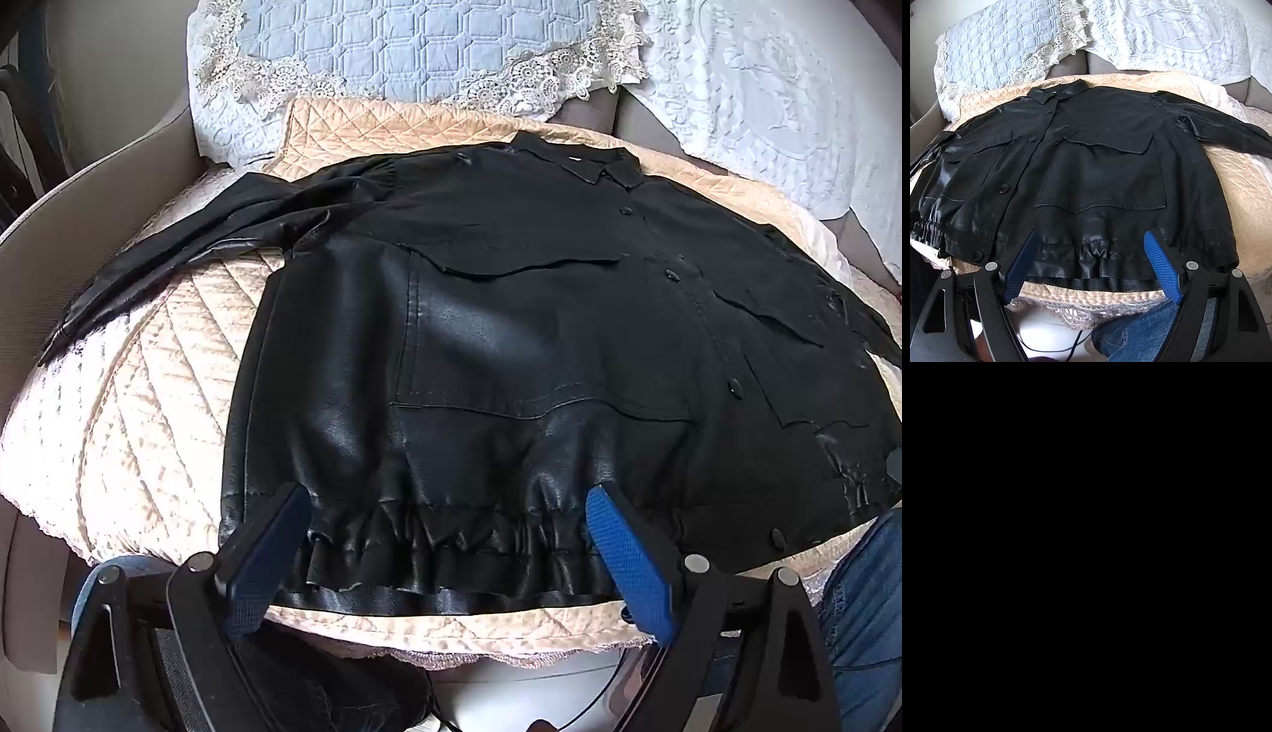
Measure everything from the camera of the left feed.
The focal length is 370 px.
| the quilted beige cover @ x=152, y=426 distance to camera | 15.6 centimetres |
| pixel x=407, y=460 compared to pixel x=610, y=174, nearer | pixel x=407, y=460 |
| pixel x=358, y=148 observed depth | 42.9 centimetres |
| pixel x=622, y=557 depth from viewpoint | 7.9 centimetres |
